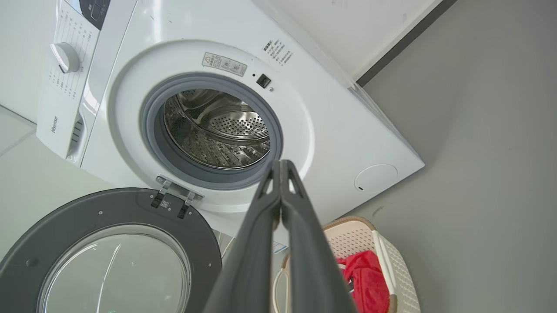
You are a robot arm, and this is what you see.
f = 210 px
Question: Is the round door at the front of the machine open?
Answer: Yes, it's open.

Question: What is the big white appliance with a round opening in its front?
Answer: A washing machine.

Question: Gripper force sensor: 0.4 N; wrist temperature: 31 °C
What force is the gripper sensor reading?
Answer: The gripper force sensor reads 0.4 N.

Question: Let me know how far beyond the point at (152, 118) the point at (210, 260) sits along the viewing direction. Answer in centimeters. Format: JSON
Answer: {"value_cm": 10.7}

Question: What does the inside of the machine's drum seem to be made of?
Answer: Shiny metal.

